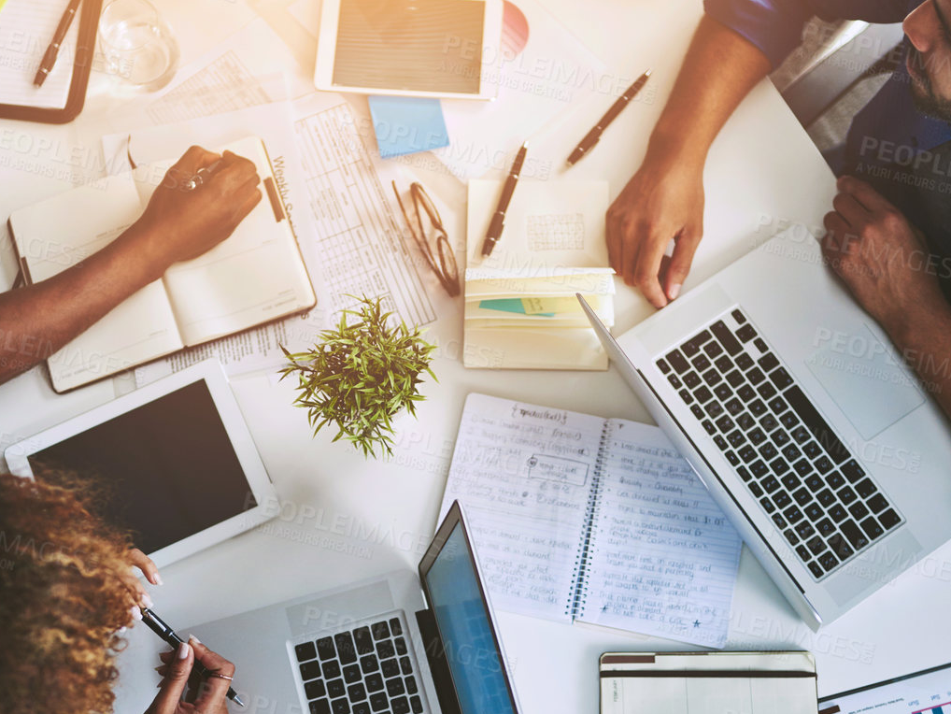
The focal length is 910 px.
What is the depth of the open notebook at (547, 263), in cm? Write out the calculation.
Edge pixels: (535, 180), (535, 368)
True size parallel to the image plane ≈ 26.2 cm
Apparent size = 368 - 180 = 188 px
Distance from the camera = focal length * true size / apparent size = 910 * 26.2 / 188 = 126.8 cm
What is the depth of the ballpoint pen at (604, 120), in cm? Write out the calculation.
Edge pixels: (649, 71), (568, 166)
True size parallel to the image plane ≈ 18.6 cm
Apparent size = sqrt((649 - 568)^2 + (166 - 71)^2) = 125 px
Distance from the camera = focal length * true size / apparent size = 910 * 18.6 / 125 = 135.4 cm
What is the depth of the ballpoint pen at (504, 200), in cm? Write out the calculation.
Edge pixels: (524, 144), (485, 257)
True size parallel to the image plane ≈ 17.3 cm
Apparent size = sqrt((524 - 485)^2 + (257 - 144)^2) = 120 px
Distance from the camera = focal length * true size / apparent size = 910 * 17.3 / 120 = 131.2 cm
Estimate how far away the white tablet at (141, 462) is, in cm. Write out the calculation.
Edge pixels: (9, 469), (226, 376)
True size parallel to the image plane ≈ 32.0 cm
Apparent size = sqrt((226 - 9)^2 + (469 - 376)^2) = 236 px
Distance from the camera = focal length * true size / apparent size = 910 * 32.0 / 236 = 123.4 cm
